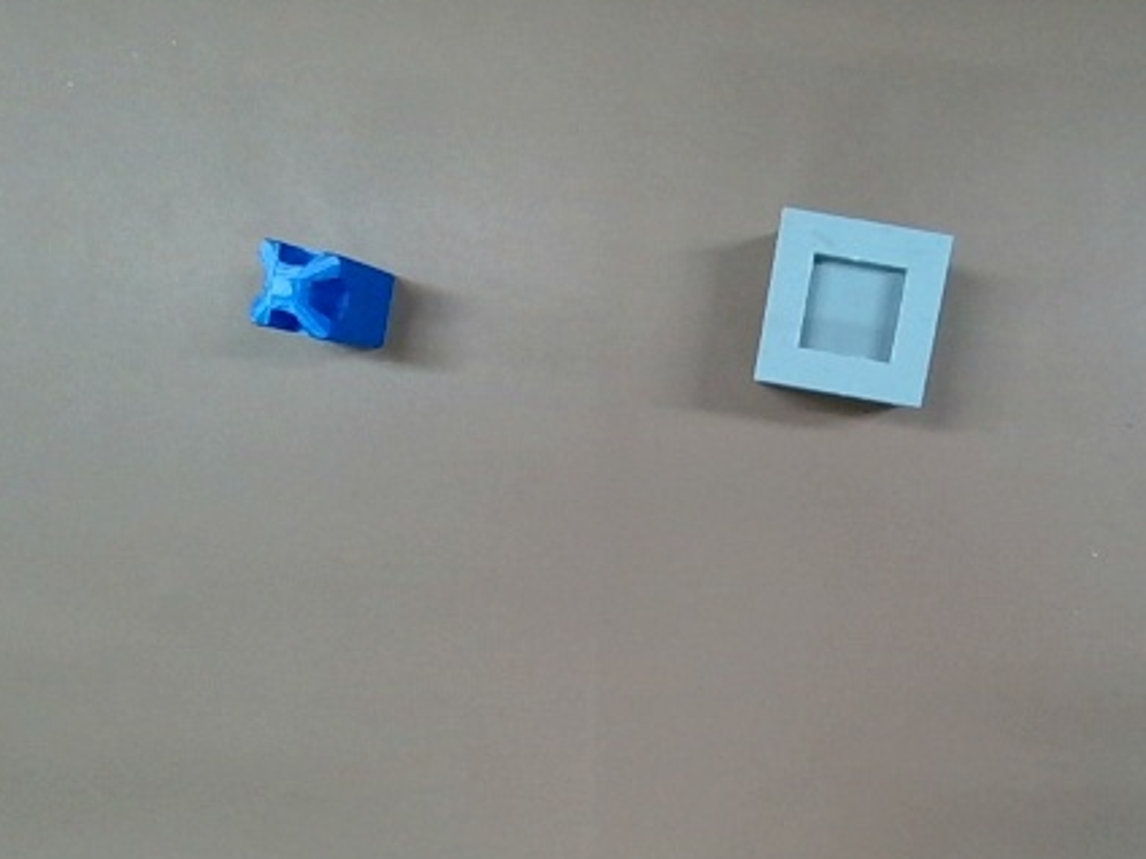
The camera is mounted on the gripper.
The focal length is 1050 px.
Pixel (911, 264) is 7.8 cm above the tabletop.
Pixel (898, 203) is 0.0 cm above the tabletop.
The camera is 63.9 cm above the tabletop.
